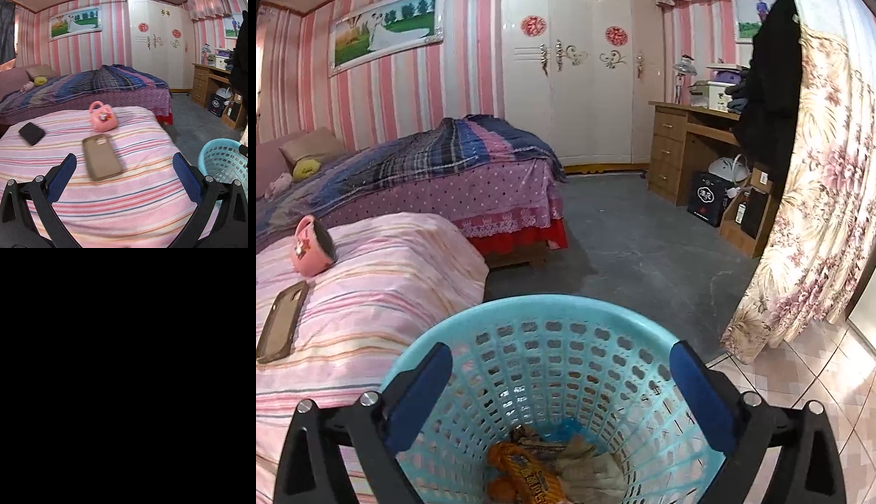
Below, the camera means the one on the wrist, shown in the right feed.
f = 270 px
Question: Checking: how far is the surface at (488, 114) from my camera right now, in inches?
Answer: 94.8

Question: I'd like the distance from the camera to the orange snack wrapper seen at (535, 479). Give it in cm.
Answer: 23.4

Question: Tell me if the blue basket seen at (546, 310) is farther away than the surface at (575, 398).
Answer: No

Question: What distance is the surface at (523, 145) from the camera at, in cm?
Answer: 89.9

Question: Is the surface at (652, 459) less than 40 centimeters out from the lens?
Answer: Yes

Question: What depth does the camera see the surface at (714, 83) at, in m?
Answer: 1.437

